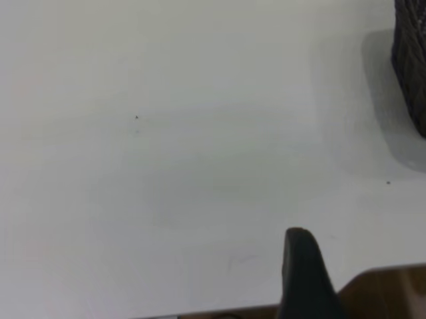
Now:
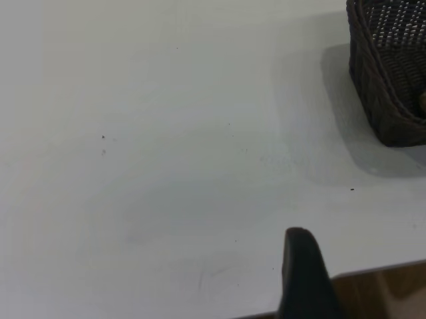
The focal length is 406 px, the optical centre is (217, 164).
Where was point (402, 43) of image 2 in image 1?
out of view
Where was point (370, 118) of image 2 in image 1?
[411, 109]
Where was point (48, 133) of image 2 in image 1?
[81, 112]
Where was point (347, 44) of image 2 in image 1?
[391, 29]
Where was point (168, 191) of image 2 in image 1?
[198, 175]
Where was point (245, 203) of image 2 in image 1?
[275, 191]
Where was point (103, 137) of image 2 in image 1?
[136, 116]
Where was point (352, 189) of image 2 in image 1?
[387, 183]
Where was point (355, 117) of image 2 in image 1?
[394, 107]
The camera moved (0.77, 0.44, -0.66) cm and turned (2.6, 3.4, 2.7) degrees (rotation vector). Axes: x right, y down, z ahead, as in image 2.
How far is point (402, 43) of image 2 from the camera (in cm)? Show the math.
Same point in image 1: out of view, so can't triangulate
Depth by eye ~ 53.4 cm
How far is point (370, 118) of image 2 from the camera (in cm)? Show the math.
Same point in image 1: (411, 109)
Lens distortion: small
Without the rotation = (411, 109) rotated by (-2.6, -3.4, -2.7) degrees = (379, 121)
Parallax in x = 379 - 370 = 9 px, too small to triangulate
Depth by eye ~ 49.1 cm
